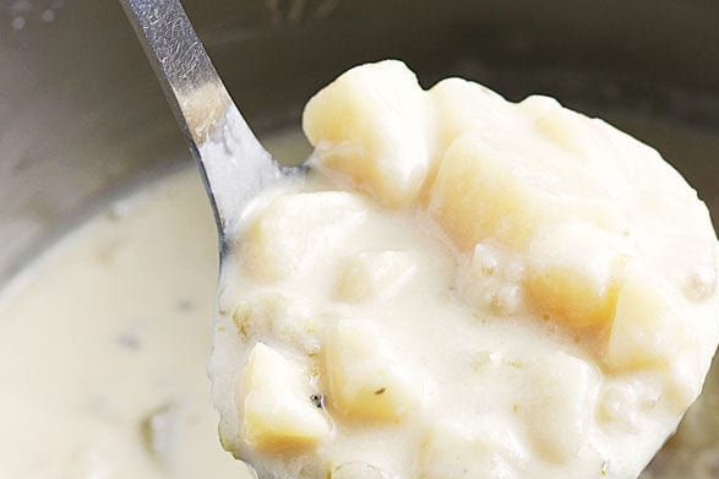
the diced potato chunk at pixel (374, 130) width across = 0.020m
